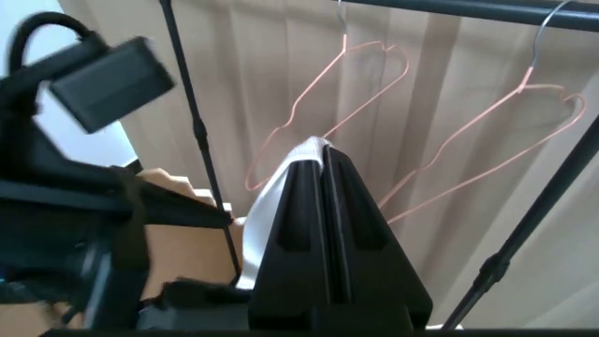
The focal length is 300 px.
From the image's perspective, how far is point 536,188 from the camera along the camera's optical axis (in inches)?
24.80

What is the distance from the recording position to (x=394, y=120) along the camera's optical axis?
785mm

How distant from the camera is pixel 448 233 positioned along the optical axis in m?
0.899

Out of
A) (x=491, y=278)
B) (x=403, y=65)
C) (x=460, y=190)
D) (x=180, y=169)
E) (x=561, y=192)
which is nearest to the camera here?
(x=561, y=192)

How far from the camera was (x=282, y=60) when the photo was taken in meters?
0.836

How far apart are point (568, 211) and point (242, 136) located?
100.7 cm

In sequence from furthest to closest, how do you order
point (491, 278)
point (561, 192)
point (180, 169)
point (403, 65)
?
point (180, 169) → point (403, 65) → point (491, 278) → point (561, 192)

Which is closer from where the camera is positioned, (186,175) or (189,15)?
(189,15)

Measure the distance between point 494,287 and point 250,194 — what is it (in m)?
1.019

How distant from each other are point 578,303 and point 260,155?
1019 millimetres

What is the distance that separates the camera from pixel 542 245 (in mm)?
765

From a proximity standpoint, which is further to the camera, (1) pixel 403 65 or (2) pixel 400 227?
(2) pixel 400 227

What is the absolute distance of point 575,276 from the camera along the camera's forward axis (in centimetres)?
71.2

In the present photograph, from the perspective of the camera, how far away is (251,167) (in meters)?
1.281

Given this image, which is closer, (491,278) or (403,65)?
(491,278)

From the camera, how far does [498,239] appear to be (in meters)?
0.756

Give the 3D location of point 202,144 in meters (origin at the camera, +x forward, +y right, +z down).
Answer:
(0.866, -0.270, -0.070)

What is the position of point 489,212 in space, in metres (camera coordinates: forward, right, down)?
(0.730, 0.464, 0.106)

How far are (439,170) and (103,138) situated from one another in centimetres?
160.5

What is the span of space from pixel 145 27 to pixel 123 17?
0.111 meters

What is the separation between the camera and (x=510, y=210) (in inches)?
26.87

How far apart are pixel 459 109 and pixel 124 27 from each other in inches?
46.67

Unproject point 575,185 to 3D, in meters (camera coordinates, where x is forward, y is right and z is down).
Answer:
(0.644, 0.596, 0.036)
